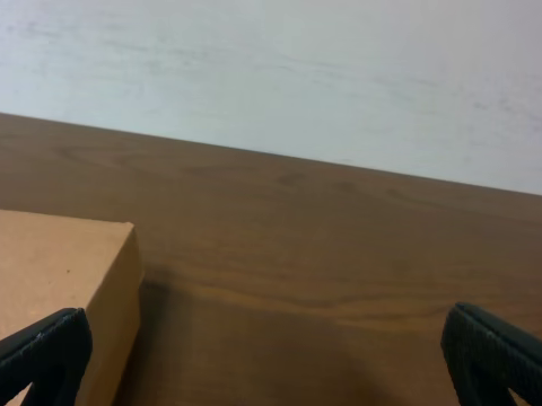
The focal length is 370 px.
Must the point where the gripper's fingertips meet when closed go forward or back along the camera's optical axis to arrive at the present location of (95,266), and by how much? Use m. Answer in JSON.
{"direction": "forward", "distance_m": 0.107}

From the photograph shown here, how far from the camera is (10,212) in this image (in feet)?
0.764

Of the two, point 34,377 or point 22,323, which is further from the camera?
point 22,323

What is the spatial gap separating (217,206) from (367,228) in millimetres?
189

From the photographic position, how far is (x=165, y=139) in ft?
2.001

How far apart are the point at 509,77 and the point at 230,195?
0.434m

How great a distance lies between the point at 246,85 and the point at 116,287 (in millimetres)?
419

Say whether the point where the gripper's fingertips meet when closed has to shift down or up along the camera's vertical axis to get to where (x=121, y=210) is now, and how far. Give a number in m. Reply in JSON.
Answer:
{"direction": "up", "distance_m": 0.026}

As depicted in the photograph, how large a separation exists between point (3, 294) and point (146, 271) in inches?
6.60

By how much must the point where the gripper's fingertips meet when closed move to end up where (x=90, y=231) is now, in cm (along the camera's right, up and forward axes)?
(-11.1, 1.6, 13.2)

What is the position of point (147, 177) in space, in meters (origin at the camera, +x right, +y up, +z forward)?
(-0.168, 0.035, 0.493)

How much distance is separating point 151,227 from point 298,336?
201 mm

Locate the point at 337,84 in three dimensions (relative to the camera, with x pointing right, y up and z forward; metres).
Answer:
(0.098, 0.179, 0.550)

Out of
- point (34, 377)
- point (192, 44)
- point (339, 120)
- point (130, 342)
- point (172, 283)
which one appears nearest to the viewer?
point (34, 377)

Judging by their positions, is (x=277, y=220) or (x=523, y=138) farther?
(x=523, y=138)

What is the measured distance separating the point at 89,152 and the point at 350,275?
40.9cm

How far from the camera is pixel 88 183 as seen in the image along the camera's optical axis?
0.458 meters

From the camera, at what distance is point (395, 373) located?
0.942 feet

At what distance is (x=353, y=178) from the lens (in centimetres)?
58.1

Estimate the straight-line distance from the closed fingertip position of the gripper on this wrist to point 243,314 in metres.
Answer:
0.230

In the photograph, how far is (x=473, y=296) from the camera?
0.380m

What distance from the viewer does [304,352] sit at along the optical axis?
292 millimetres

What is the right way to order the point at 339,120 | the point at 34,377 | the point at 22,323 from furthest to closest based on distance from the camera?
1. the point at 339,120
2. the point at 22,323
3. the point at 34,377

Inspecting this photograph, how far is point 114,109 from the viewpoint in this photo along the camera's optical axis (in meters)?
0.596

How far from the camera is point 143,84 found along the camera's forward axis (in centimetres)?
57.1

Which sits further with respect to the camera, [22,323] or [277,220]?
[277,220]

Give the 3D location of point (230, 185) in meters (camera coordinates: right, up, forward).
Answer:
(-0.056, 0.024, 0.508)
